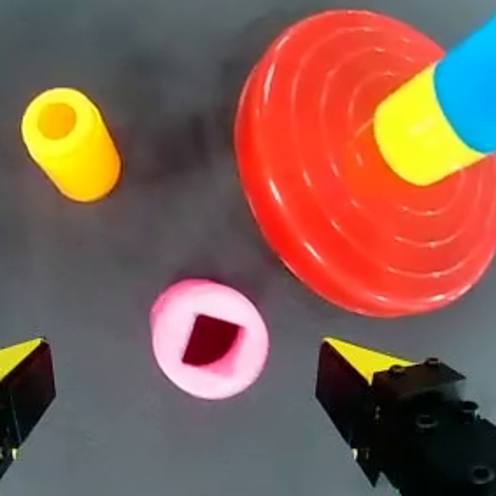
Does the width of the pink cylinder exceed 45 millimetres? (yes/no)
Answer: No
